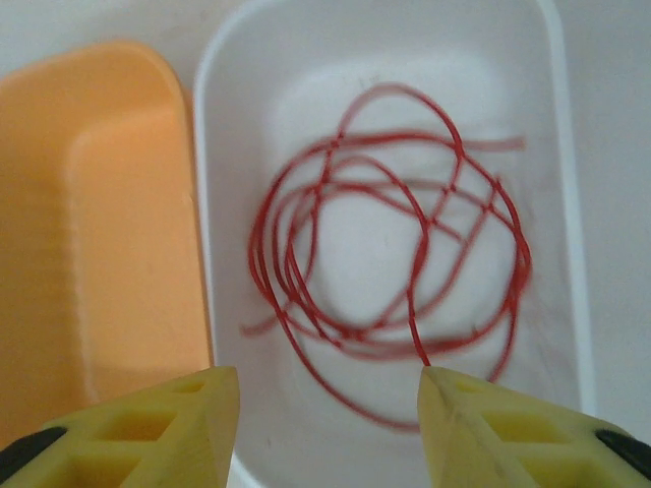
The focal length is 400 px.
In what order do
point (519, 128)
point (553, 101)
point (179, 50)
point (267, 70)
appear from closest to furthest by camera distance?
1. point (553, 101)
2. point (519, 128)
3. point (267, 70)
4. point (179, 50)

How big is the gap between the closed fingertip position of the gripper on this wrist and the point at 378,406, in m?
0.153

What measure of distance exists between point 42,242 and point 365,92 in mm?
242

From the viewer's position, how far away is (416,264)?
0.738 feet

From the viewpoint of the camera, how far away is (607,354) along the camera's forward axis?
202mm

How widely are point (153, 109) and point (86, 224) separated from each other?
0.323 feet

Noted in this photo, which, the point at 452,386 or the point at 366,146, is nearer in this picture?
the point at 452,386

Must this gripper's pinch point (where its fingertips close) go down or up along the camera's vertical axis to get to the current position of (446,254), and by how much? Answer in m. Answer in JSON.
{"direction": "up", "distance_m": 0.028}

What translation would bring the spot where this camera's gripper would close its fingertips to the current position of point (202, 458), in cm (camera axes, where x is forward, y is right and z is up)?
(-2.4, -2.3, -0.4)

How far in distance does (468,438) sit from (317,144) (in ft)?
0.659

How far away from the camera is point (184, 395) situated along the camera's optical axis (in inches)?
2.97

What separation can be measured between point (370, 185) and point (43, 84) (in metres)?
0.203

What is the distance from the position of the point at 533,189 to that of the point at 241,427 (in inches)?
7.20

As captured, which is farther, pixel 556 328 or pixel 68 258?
pixel 68 258

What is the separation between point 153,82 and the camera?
235mm

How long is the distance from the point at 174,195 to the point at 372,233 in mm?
135

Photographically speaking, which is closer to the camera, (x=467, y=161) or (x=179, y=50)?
(x=467, y=161)

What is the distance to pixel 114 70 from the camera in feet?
0.739

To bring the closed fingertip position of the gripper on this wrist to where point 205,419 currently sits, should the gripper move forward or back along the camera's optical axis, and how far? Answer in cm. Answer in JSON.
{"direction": "back", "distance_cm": 2.3}

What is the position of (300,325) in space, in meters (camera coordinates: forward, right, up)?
(0.242, -0.014, -0.049)

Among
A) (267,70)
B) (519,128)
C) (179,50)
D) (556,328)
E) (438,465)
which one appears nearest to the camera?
(438,465)

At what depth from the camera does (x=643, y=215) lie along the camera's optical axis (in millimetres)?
199

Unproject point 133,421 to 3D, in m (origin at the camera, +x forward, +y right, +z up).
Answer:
(0.072, -0.035, -0.032)

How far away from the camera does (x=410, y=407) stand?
0.226 meters

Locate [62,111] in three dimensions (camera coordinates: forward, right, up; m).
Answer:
(0.261, -0.172, 0.087)

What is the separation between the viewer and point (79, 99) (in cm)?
25.2

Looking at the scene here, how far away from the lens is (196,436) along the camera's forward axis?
0.067 metres
